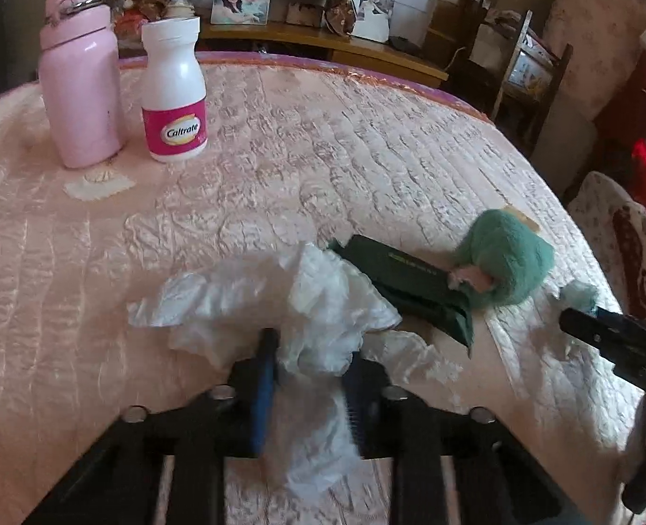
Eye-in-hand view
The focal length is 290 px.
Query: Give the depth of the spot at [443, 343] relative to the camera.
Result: 14.5 centimeters
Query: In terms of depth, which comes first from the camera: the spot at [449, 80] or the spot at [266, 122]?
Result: the spot at [266, 122]
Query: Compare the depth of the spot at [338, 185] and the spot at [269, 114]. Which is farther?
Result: the spot at [269, 114]
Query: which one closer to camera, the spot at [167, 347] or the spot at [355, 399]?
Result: the spot at [355, 399]
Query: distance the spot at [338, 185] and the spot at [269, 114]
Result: 12.4 centimeters
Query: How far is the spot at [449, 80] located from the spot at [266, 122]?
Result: 150.6 centimeters
